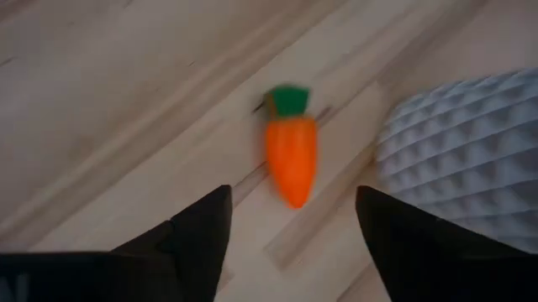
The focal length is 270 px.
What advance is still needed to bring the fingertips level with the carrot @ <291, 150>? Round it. ~0.08 metres.
